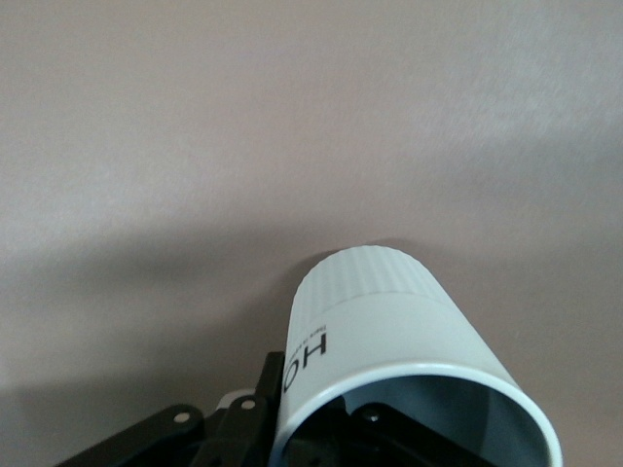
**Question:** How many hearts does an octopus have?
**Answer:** An octopus has three hearts.

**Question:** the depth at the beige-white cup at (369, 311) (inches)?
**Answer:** Around 5 in.

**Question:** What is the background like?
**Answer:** It is a plain, smooth, beige-grey surface with soft shadows.

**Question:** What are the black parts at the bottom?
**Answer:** The gripper's fingers

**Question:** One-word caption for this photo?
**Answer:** Cup

